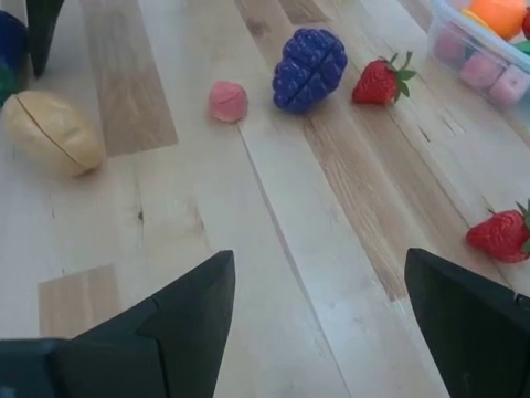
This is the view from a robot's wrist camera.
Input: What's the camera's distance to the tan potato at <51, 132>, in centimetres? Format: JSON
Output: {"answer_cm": 19.5}
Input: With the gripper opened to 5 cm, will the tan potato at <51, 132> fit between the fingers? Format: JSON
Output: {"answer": true}
